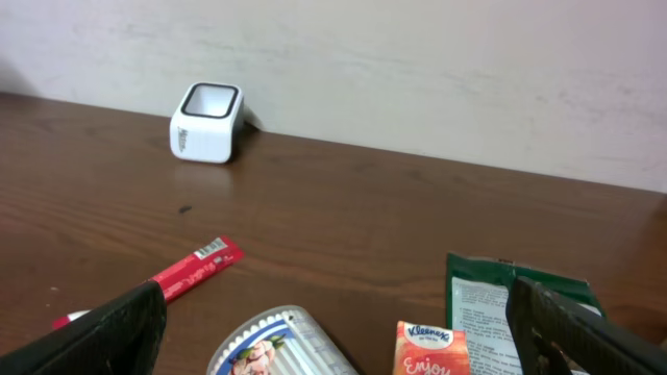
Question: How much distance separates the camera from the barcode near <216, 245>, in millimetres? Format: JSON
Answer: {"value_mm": 339}

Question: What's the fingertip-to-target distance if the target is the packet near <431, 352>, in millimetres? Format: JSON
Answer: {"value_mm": 178}

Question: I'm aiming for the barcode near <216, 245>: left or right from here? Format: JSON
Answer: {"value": "left"}

